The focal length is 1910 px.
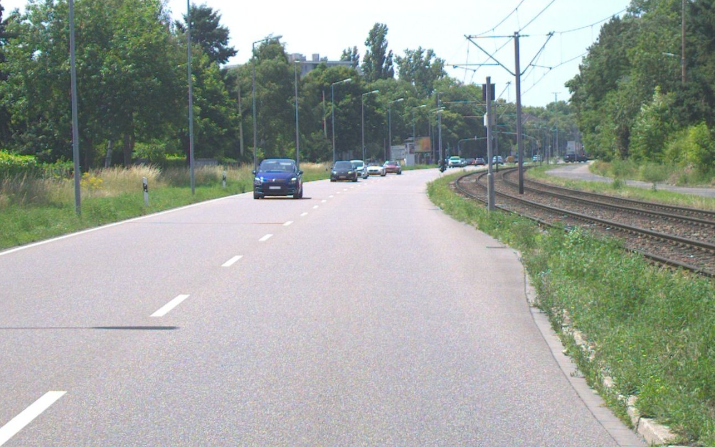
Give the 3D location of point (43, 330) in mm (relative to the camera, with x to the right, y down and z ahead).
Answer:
(-2858, 969, 17370)

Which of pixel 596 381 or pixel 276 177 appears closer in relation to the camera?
pixel 596 381

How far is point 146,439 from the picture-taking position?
10.6 meters

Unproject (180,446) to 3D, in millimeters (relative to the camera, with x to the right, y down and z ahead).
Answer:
(-958, 1202, 10360)

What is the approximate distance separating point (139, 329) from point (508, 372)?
15.5 feet

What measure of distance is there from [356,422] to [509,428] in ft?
2.98

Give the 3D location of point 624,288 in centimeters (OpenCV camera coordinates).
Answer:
(260, 63, 1864)

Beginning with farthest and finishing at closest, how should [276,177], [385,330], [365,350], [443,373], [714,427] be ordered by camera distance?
[276,177], [385,330], [365,350], [443,373], [714,427]

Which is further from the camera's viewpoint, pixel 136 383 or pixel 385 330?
pixel 385 330

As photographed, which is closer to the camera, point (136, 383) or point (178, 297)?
point (136, 383)

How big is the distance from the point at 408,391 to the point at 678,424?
292 cm

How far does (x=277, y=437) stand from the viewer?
418 inches

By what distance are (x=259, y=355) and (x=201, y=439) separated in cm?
446

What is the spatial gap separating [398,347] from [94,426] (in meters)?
5.04

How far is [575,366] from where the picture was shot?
560 inches

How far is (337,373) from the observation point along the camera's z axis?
13787 mm

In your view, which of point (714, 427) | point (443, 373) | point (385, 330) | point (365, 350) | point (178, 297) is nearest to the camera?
point (714, 427)

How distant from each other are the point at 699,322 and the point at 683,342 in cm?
35

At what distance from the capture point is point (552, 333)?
17.0 meters

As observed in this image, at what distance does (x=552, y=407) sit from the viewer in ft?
39.4

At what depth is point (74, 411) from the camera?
462 inches

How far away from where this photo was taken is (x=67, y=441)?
34.5 feet

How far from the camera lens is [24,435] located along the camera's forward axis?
35.2ft
